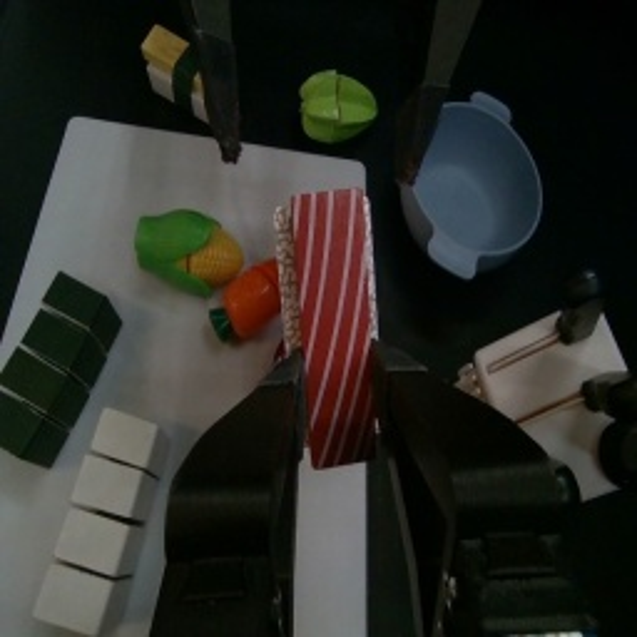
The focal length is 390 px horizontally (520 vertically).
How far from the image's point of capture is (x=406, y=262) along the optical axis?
327 mm

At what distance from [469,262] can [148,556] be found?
0.262 m

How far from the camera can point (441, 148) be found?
13.78 inches

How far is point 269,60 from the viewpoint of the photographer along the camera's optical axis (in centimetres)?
38.6

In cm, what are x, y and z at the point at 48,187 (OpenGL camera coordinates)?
(-21.8, 7.7, -31.0)

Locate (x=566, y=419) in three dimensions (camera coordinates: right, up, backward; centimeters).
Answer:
(14.7, -4.6, -23.3)

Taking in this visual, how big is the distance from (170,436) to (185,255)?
0.310 feet

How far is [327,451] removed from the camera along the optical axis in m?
0.132

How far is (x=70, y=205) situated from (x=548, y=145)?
446 mm

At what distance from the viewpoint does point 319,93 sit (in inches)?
13.47

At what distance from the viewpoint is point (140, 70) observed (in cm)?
36.4

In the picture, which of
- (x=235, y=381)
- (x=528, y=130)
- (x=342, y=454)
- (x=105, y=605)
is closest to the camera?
(x=342, y=454)

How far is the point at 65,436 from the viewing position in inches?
9.90

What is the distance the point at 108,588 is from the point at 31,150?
0.272m

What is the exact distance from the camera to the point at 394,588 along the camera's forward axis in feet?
0.823

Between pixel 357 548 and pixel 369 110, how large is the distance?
0.272 meters

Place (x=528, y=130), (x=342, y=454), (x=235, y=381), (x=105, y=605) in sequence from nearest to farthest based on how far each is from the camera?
1. (x=342, y=454)
2. (x=105, y=605)
3. (x=235, y=381)
4. (x=528, y=130)

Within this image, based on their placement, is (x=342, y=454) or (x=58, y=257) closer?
(x=342, y=454)

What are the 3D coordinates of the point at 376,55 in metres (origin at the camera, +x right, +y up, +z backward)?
(0.060, 0.207, -0.411)

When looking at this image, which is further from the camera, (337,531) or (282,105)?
(282,105)

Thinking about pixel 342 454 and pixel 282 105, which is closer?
pixel 342 454

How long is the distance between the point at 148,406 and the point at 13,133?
0.220 metres

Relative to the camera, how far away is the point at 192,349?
0.285 meters
